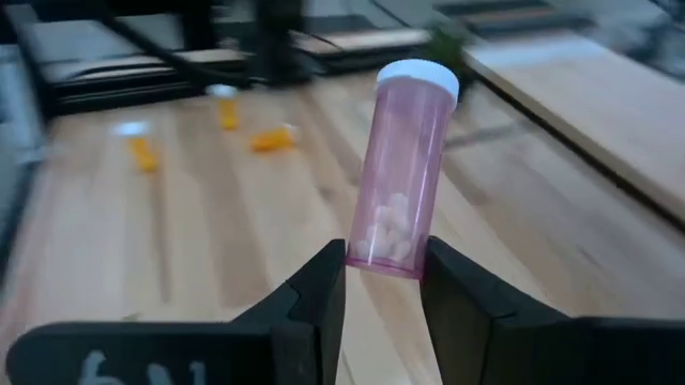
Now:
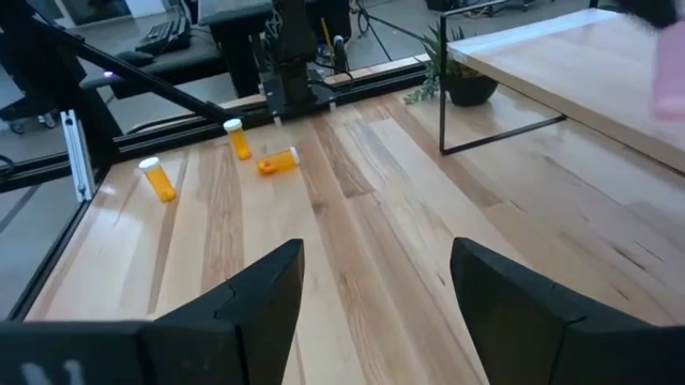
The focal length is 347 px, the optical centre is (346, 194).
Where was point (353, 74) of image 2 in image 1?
[337, 44]
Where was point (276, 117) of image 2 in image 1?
[258, 83]
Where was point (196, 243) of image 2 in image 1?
[198, 225]
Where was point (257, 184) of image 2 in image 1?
[251, 161]
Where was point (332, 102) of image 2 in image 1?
[316, 74]
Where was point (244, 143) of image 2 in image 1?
[232, 113]
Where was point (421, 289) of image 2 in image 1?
hidden
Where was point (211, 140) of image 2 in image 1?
[182, 100]
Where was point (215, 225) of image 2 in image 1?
[215, 205]
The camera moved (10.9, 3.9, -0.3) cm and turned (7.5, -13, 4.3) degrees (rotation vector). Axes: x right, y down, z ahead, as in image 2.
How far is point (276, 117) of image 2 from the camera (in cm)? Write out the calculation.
Match in image 1: (258, 83)
Lens distortion: small
Without the rotation = (258, 83) rotated by (-7.5, 13, -4.3) degrees = (334, 138)
Disparity in x = 334 - 276 = 58 px
Pixels from centre = 334 - 346 = -12 px
Depth = (focal length * move right - pixels from centre * move ahead) / disparity = (347 * 10.9 - (-12) * (-0.3)) / 58 = (3782.3 - 3.6) / 58 = 3778.7 / 58 = 65.1 cm
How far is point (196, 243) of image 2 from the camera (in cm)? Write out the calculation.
Match in image 1: (198, 225)
Lens distortion: small
Without the rotation = (198, 225) rotated by (-7.5, 13, -4.3) degrees = (286, 276)
Disparity in x = 286 - 196 = 90 px
Pixels from centre = 286 - 346 = -60 px
Depth = (focal length * move right - pixels from centre * move ahead) / disparity = (347 * 10.9 - (-60) * (-0.3)) / 90 = (3782.3 - 18) / 90 = 3764.3 / 90 = 41.8 cm
